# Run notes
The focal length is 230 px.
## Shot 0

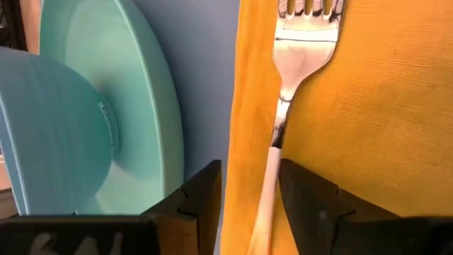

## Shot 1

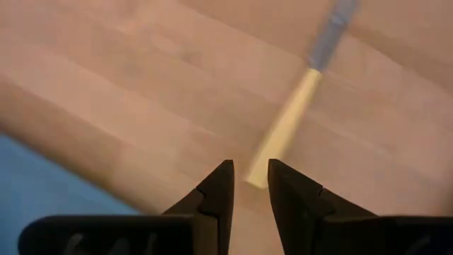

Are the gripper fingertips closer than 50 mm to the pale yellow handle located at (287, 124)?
No.
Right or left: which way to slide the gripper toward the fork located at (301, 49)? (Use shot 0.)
right
